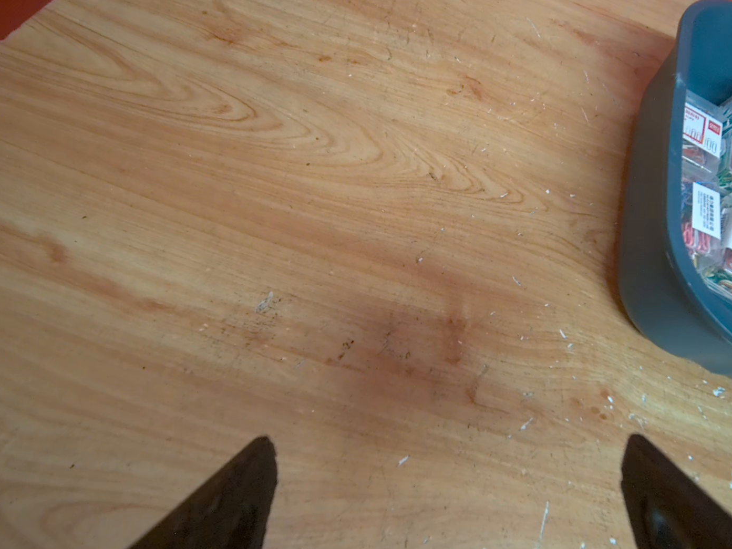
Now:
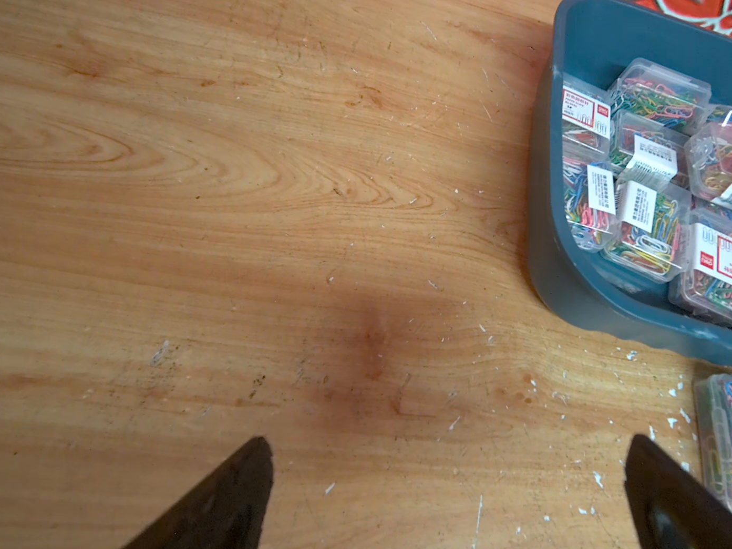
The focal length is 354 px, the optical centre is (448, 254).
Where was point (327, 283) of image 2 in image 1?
[416, 263]
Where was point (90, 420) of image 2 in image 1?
[204, 351]
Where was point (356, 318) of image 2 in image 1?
[440, 302]
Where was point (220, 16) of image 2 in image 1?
out of view
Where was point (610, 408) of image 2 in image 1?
[690, 443]
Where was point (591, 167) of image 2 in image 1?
[697, 186]
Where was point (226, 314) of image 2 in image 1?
[324, 277]
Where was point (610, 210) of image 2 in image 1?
[714, 233]
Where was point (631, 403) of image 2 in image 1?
[713, 442]
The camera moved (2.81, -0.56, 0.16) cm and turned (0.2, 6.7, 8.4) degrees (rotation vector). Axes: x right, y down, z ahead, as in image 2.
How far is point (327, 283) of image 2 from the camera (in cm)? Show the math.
In image 1: (416, 263)
Lens distortion: small
With the camera's turn undone = (416, 263) rotated by (-0.2, -6.7, -8.4) degrees = (376, 272)
Shift in x = 376 − 327 = 49 px
Pixels from centre = 376 − 448 = -72 px
Depth = (focal length × move right − pixels from centre × move ahead) / shift = (354 × 2.81 − (-72) × 0.16) / 49 = (994.74 − (-11.52)) / 49 = 1006.26 / 49 = 20.5 cm
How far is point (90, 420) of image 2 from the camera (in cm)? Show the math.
In image 1: (204, 351)
Lens distortion: small, but non-square pixels can throw off triangulation
Depth by eye ≈ 15.9 cm
